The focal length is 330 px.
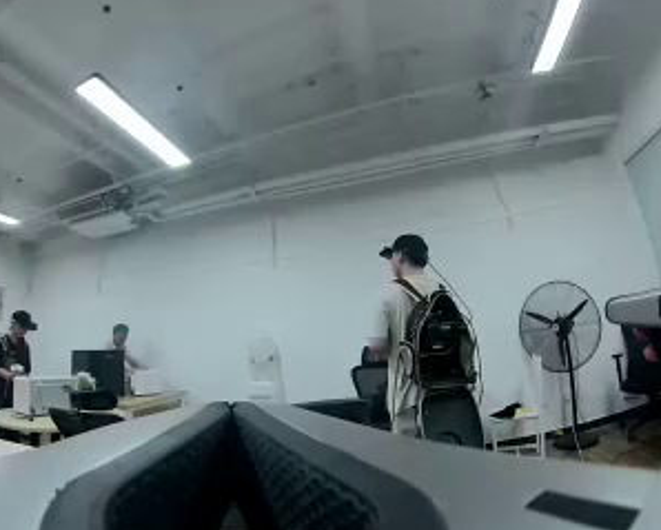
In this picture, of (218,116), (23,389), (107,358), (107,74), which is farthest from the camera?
(218,116)

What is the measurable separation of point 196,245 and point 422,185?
2.720 meters

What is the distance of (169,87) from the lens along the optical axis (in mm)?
2715

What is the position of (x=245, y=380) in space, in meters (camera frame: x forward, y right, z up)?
(3.451, -0.874, -1.261)

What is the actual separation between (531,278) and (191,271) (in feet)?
12.141

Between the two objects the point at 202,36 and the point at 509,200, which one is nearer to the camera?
the point at 202,36

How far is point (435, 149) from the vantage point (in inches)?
121.16

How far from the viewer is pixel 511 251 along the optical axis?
339.5cm

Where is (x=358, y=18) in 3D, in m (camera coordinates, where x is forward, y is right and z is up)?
(2.597, 0.355, 2.150)

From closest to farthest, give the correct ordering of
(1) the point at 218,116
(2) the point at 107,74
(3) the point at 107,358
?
(2) the point at 107,74 < (3) the point at 107,358 < (1) the point at 218,116

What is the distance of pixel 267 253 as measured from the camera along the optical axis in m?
3.725

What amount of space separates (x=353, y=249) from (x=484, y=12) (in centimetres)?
269.2

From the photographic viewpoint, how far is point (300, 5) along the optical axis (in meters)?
2.328

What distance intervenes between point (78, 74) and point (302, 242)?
2.859m

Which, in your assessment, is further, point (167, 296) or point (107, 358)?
point (167, 296)

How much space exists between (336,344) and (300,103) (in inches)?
103.39

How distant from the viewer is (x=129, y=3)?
1.777 m

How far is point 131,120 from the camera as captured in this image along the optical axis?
6.278 feet

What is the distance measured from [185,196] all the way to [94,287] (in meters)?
2.008

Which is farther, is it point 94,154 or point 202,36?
point 94,154

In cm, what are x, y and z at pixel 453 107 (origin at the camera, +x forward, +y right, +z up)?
(356.8, 143.1, 170.1)

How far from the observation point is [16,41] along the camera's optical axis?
156.6cm

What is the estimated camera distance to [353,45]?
2878 millimetres
